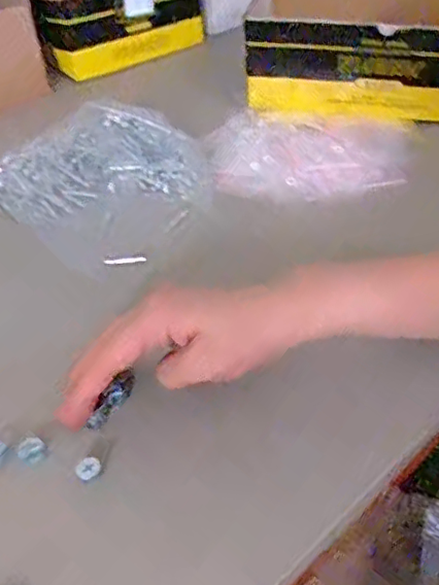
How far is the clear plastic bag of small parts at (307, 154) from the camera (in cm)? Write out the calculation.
Opposite edges: (205, 146), (409, 168)
Actual size ≈ 21.4 cm
Size in pixels = √((409 − 205)² + (168 − 146)²) = 205 px
Focal length ≈ 580 px
Depth = focal length × actual size ÷ size in pixels = 580 × 21.4 ÷ 205 = 60.5 cm
